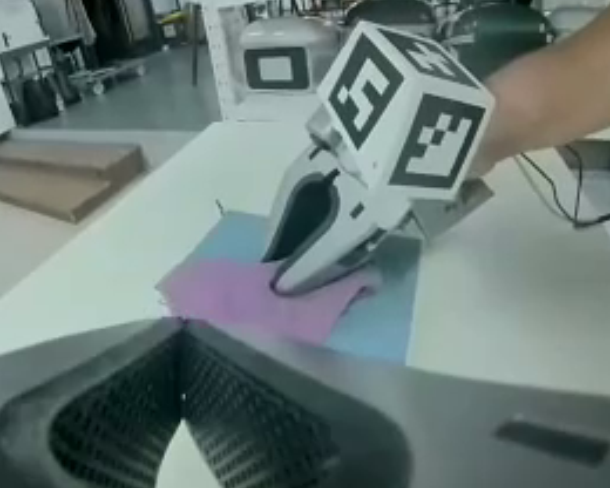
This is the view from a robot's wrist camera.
[INFO] estimated depth of the surface at <71, 268>: 338 mm
[INFO] estimated depth of the surface at <43, 266>: 338 mm
[INFO] estimated depth of the surface at <409, 109>: 165 mm
